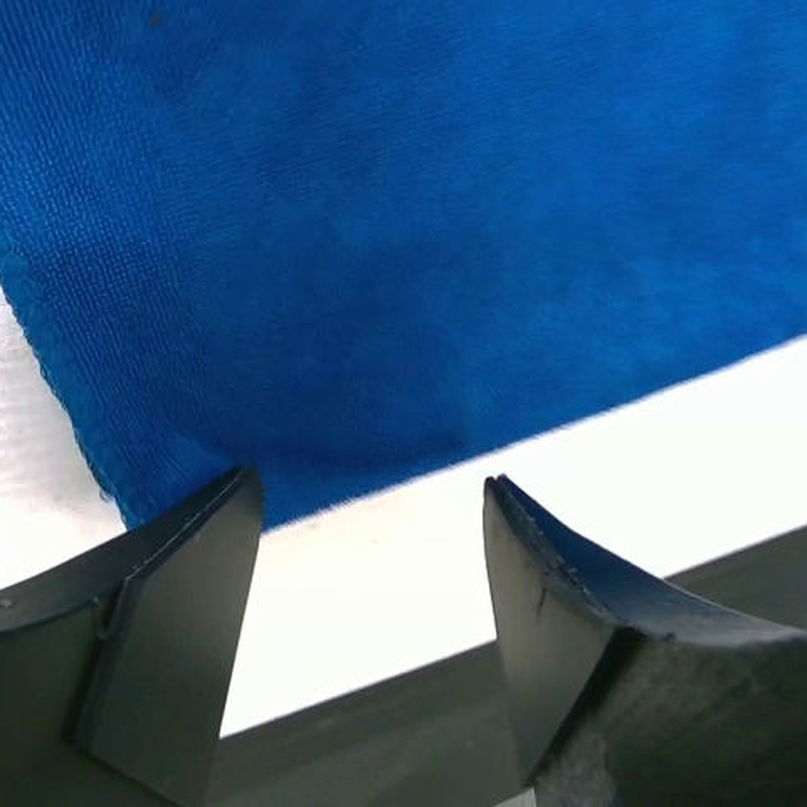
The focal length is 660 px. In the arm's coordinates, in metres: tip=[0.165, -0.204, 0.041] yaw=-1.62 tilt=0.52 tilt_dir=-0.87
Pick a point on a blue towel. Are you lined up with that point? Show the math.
Blue towel: at (345, 247)
Spot straight below the gripper: (343, 443)
Gap right in the image ~ 0.003 m
Gap up in the image ~ 0.048 m
Image right, in the arm's axes = (cos(yaw), sin(yaw)) = (cos(-1.62), sin(-1.62)) = (-0.049, -0.999)
Image up, in the arm's axes = (-sin(yaw), cos(yaw)) = (0.999, -0.049)
Move = gap right * image right + gap up * image up = 0.003 * (-0.049, -0.999) + 0.048 * (0.999, -0.049) = (0.048, -0.005) m
Target = tip + move = (0.165, -0.204) + (0.048, -0.005) = (0.213, -0.209) m
Distance to move = sqrt(0.048**2 + (-0.005)**2) = 0.048 m
Lined up (within 0.02 m)? 0.048 >= 0.02, so no
